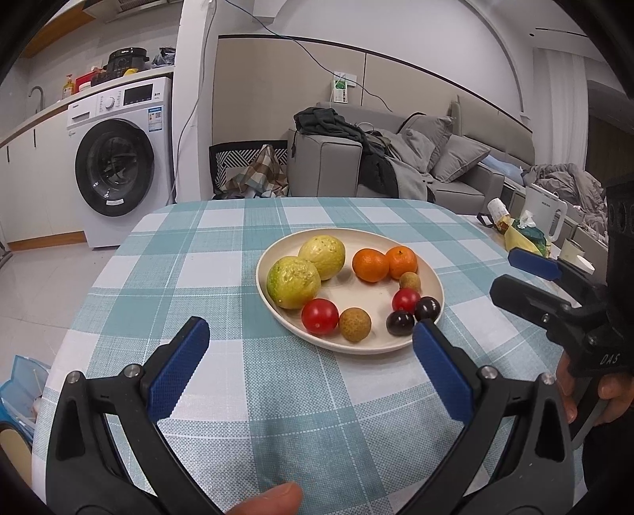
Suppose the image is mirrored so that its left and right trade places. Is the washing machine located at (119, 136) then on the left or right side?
right
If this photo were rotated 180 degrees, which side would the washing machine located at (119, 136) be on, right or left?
right
